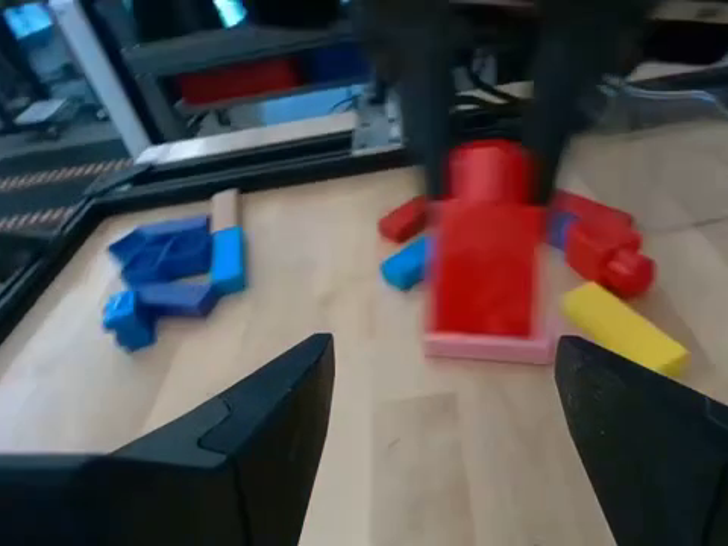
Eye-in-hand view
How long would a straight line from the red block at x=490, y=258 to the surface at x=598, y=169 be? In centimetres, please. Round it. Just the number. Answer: 34
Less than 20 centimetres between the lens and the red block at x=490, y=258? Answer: Yes.
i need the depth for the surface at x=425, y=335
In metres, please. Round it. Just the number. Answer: 0.30
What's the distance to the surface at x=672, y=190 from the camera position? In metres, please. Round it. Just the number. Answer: 0.37
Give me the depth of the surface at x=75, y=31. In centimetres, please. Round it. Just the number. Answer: 192
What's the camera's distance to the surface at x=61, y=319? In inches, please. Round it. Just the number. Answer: 16
